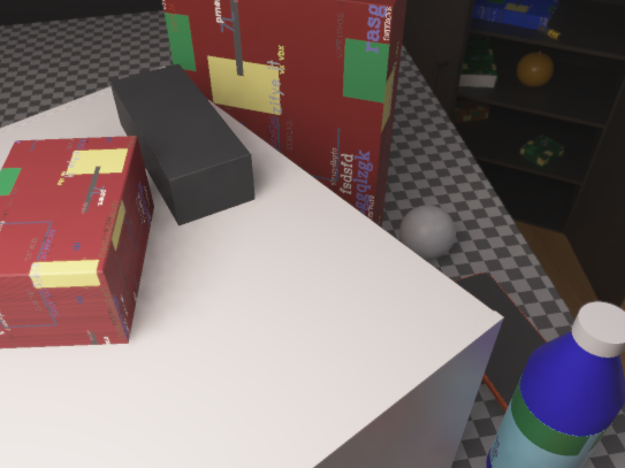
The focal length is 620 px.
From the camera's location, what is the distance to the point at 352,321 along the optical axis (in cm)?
33.6

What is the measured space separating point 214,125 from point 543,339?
0.362 m

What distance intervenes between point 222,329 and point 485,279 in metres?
0.366

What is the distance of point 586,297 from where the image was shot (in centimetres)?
141.7

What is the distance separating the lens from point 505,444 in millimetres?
443

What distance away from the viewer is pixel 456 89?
1.289m

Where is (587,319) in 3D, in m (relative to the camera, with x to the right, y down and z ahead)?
(0.157, 0.049, 0.358)

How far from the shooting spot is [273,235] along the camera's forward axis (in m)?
0.384

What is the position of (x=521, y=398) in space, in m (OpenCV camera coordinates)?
(0.137, 0.108, 0.408)

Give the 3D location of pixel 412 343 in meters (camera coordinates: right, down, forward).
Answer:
(0.052, 0.058, 0.325)

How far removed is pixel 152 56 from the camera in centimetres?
97.8

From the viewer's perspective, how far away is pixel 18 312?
30.0 centimetres

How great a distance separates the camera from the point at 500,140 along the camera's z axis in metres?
1.573

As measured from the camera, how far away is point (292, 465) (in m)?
0.276
